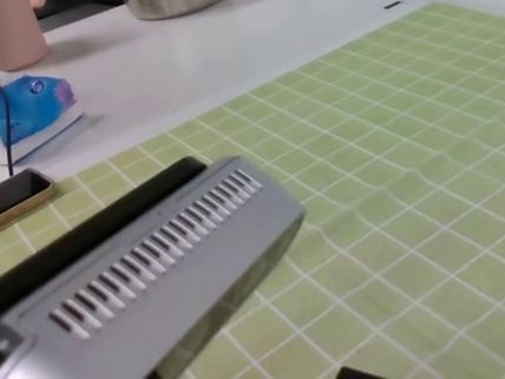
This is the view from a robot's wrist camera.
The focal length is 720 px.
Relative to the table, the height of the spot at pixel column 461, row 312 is 0.0 cm.
